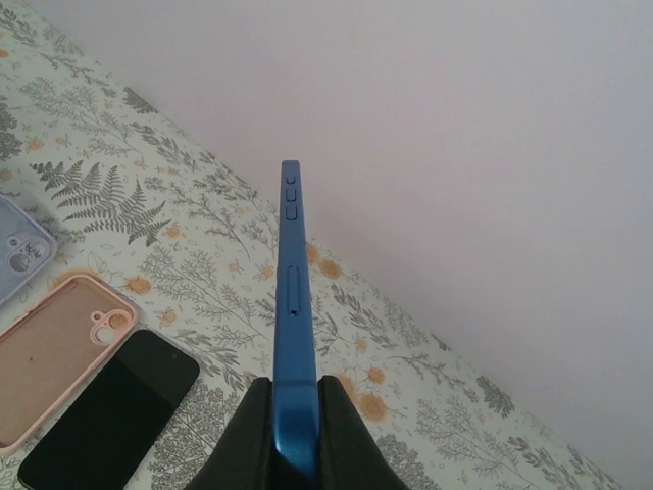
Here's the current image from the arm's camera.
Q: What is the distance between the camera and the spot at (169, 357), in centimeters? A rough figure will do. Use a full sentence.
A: The spot at (169, 357) sits 39 centimeters from the camera.
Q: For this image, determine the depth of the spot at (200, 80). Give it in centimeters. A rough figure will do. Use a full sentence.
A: In camera coordinates, the spot at (200, 80) has a depth of 54 centimeters.
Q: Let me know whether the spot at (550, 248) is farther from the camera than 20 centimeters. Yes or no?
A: yes
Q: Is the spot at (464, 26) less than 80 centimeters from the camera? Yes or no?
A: yes
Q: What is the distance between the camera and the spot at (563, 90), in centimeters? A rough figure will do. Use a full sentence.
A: Seen from the camera, the spot at (563, 90) lies at a depth of 38 centimeters.
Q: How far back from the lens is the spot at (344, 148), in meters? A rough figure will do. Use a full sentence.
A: From the lens, the spot at (344, 148) is about 0.50 meters away.
